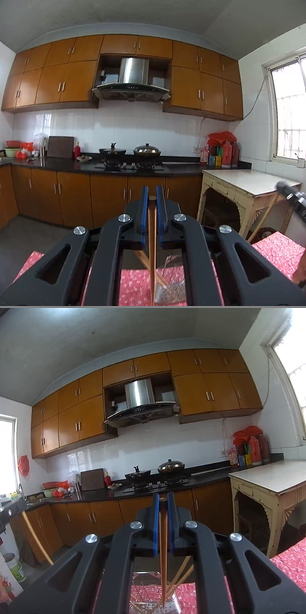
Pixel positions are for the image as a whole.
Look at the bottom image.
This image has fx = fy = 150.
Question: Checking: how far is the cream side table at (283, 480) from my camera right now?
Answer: 2 feet from the camera.

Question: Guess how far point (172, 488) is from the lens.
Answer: About 4 feet.

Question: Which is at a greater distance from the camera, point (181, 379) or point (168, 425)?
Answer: Point (168, 425) is further.

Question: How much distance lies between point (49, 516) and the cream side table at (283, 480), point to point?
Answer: Roughly 8 feet.

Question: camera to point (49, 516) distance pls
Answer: 5 feet, roughly.

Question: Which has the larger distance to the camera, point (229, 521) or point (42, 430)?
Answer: The farther one is point (42, 430).

